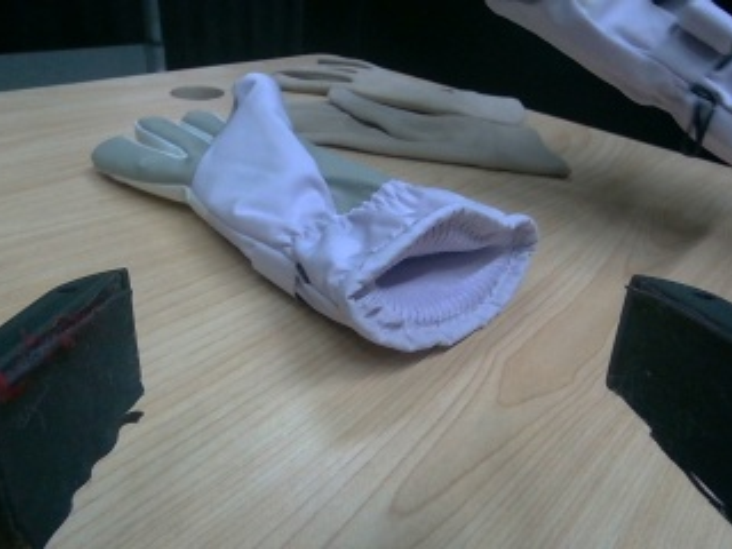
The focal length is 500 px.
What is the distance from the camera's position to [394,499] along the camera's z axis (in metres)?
0.141

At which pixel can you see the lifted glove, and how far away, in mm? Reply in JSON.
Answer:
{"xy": [678, 69], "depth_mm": 248}

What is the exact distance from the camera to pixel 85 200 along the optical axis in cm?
26.4

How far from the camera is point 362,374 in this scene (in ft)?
0.592

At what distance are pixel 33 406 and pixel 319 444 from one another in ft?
0.346

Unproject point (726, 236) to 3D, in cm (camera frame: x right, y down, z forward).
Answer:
(21.3, -2.2, 31.1)

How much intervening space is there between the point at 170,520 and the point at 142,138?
24.2cm

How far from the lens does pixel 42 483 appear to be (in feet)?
0.195

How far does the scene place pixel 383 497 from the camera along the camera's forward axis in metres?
0.141

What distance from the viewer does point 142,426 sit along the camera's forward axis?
14.9cm

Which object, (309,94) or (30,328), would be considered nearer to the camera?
(30,328)

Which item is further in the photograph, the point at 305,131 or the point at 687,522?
the point at 305,131

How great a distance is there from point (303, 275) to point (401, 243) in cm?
4.0

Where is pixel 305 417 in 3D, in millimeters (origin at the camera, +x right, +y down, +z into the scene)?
(-20, 47, 161)

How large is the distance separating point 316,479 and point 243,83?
210 millimetres

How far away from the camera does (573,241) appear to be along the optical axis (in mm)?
285

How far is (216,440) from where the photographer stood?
0.149m
